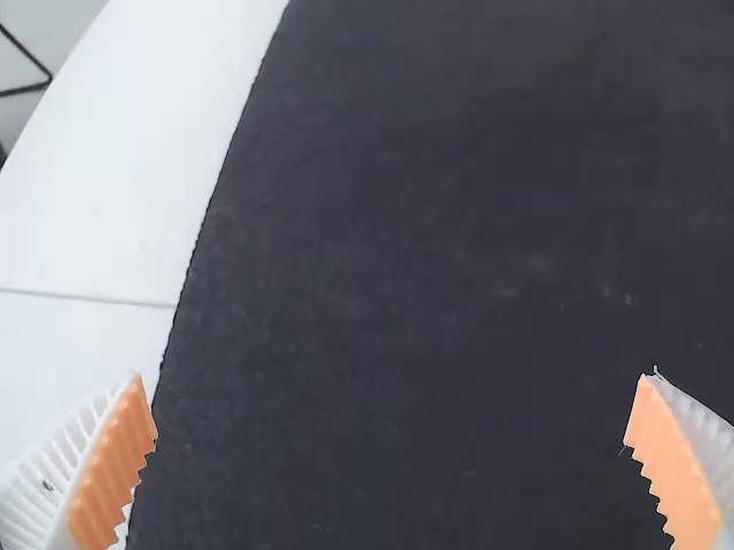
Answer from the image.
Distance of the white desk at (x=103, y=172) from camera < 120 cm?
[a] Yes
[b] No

[a] Yes

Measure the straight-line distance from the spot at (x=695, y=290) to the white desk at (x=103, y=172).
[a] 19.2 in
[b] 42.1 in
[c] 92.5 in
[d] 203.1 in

[a] 19.2 in

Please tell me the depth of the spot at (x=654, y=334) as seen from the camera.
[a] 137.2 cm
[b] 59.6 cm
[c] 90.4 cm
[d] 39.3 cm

[d] 39.3 cm

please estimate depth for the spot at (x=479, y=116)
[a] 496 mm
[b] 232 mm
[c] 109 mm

[a] 496 mm

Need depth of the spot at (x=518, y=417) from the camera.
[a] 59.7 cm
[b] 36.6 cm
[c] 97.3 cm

[b] 36.6 cm

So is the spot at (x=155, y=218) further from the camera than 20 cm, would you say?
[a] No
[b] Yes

[b] Yes

